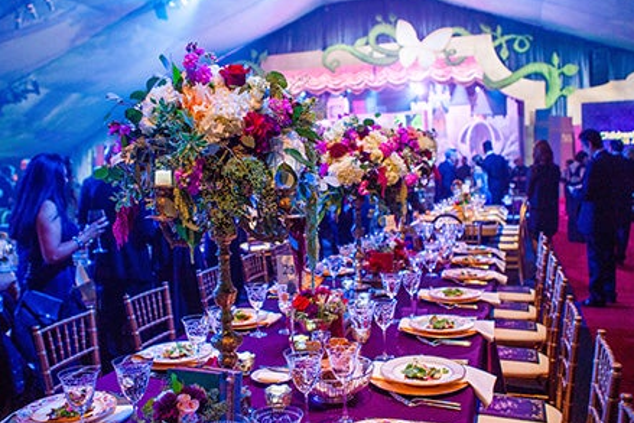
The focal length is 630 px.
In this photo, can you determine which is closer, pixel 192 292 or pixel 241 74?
pixel 241 74

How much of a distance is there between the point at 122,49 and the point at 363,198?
356 inches

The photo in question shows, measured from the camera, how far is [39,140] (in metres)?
13.0

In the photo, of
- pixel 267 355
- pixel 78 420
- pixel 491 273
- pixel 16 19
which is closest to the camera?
pixel 78 420

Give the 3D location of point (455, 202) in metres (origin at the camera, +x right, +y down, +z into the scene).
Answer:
(1.63, -0.10, 7.42)

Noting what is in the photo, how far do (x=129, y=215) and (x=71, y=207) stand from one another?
1.98 metres

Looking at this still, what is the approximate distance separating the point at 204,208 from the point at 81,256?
13.1 ft

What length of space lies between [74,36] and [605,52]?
1039 cm

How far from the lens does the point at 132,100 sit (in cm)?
198

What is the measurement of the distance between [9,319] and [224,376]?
2401 mm

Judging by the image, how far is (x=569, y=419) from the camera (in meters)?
2.41

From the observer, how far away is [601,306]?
6097 millimetres

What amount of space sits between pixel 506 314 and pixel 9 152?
11.4 meters

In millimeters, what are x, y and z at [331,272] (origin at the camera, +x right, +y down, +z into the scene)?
(79, 332, 3455)

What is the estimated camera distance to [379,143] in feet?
12.0

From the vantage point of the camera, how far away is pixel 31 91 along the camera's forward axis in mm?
10809

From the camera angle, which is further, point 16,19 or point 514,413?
point 16,19

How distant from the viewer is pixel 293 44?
15.3m

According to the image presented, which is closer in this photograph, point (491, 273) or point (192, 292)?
point (491, 273)

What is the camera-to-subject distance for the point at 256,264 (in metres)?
4.26

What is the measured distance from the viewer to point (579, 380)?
438cm

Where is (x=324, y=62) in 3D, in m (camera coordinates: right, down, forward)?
(0.16, -3.35, 14.08)

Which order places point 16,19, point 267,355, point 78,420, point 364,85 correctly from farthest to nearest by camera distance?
point 364,85, point 16,19, point 267,355, point 78,420
